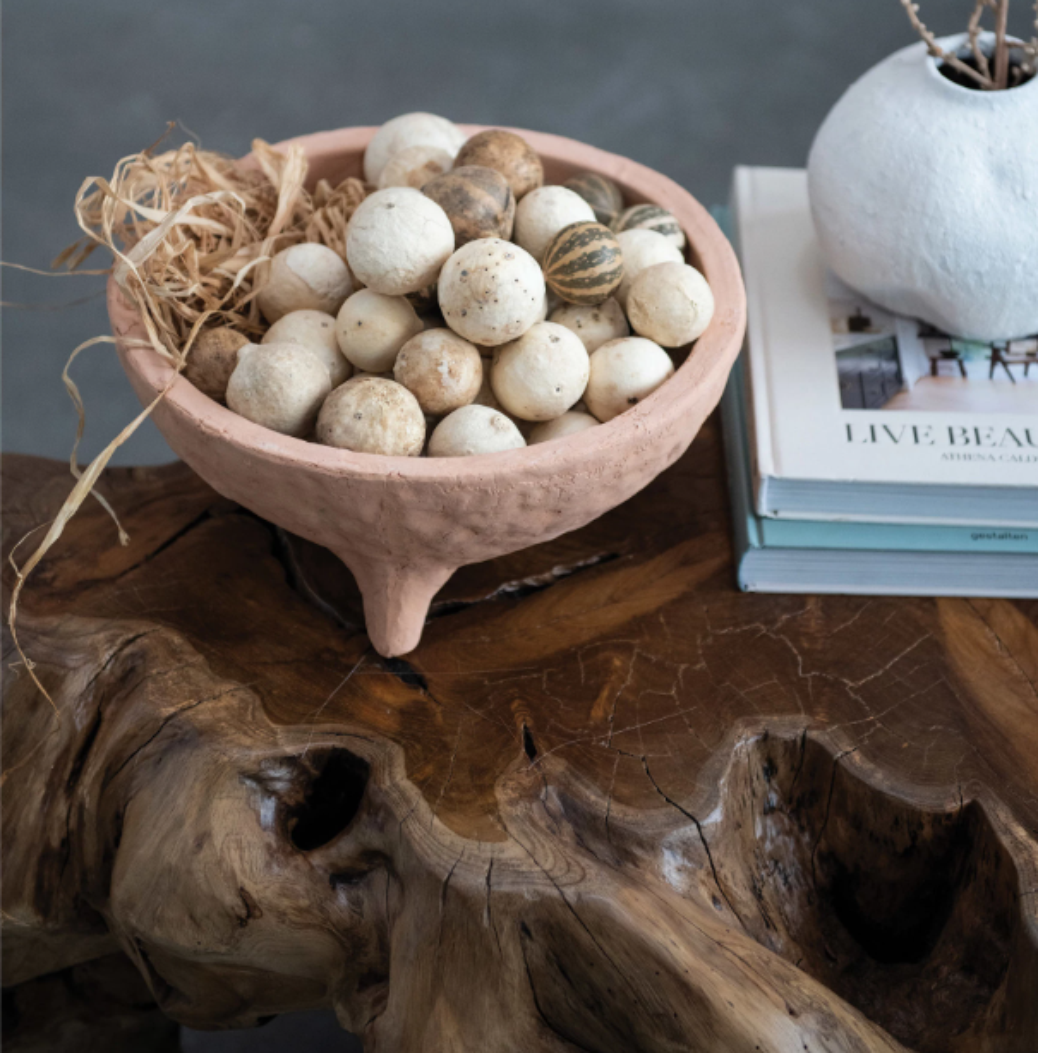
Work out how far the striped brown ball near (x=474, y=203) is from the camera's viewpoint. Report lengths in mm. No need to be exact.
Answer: around 960 millimetres
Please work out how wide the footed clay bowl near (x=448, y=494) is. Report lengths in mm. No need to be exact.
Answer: around 270 millimetres
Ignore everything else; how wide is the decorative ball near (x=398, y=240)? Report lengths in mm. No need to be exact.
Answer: around 55 millimetres
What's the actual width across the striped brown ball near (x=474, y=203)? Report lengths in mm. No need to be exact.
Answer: around 47 millimetres
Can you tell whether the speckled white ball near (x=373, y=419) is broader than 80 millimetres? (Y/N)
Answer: N
